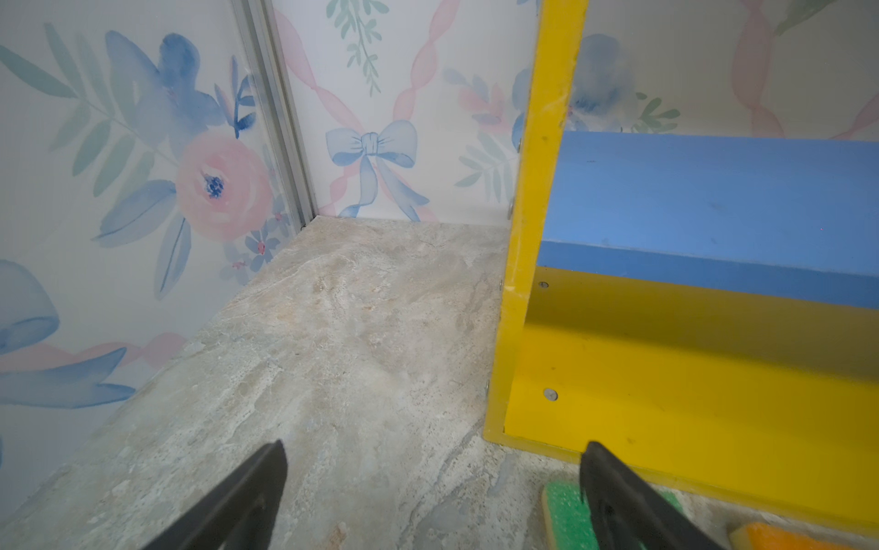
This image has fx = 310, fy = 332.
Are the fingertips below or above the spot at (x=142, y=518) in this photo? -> The fingertips appear above the spot at (x=142, y=518) in the photo.
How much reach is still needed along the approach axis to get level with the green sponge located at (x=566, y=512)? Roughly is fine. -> 3 centimeters along the approach axis.
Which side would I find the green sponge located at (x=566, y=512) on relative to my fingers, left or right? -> The answer is right.
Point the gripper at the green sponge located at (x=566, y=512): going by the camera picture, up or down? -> Needs to go down.
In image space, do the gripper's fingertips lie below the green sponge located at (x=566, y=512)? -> No.
